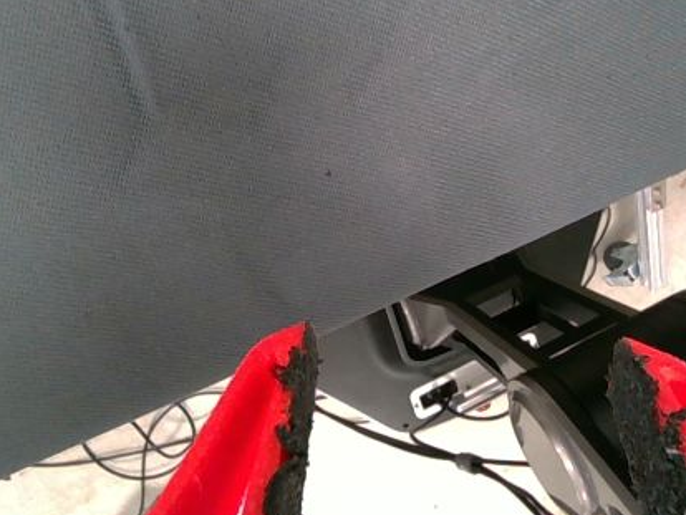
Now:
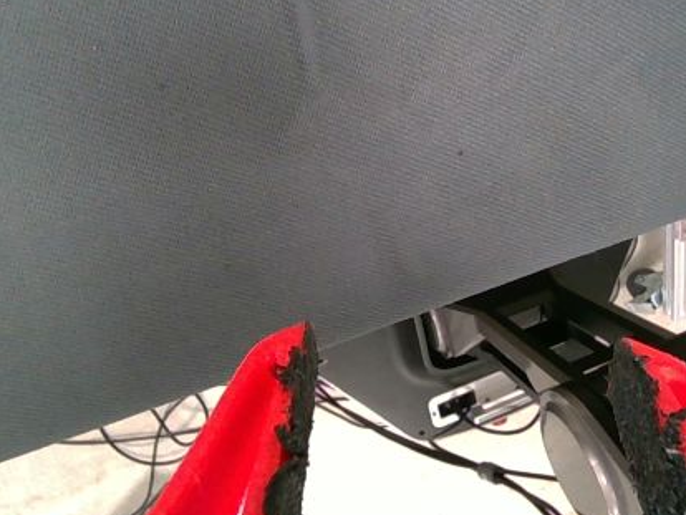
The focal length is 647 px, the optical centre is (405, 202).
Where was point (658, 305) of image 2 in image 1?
[636, 277]
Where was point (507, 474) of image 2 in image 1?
[485, 463]
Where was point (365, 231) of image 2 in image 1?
[234, 263]
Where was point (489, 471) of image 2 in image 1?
[467, 461]
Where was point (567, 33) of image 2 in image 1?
[428, 40]
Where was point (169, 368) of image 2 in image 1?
[39, 423]
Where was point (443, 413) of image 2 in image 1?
[425, 404]
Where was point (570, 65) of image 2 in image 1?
[436, 72]
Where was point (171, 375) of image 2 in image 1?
[42, 430]
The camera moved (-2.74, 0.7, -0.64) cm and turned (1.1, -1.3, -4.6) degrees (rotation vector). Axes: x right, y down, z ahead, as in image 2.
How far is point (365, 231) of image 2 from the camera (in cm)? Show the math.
Same point in image 1: (234, 263)
Lens distortion: small
Without the rotation = (234, 263) rotated by (-1.1, 1.3, 4.6) degrees = (245, 262)
Shift in x = 245 - 365 = -120 px
Pixels from centre = 245 - 405 = -160 px
Depth = (focal length × move right - pixels from centre × move ahead) / shift = (647 × (-2.74) - (-160) × (-0.64)) / (-120) = (-1772.78 - 102.4) / (-120) = -1875.18 / (-120) = 15.6 cm
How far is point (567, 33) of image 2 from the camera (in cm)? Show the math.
Same point in image 1: (428, 40)
Lens distortion: small
Without the rotation = (428, 40) rotated by (-1.1, 1.3, 4.6) degrees = (455, 56)
Shift in x = 455 - 567 = -112 px
Pixels from centre = 455 - 405 = 50 px
Depth = (focal length × move right - pixels from centre × move ahead) / shift = (647 × (-2.74) - 50 × (-0.64)) / (-112) = (-1772.78 - (-32)) / (-112) = -1740.78 / (-112) = 15.5 cm
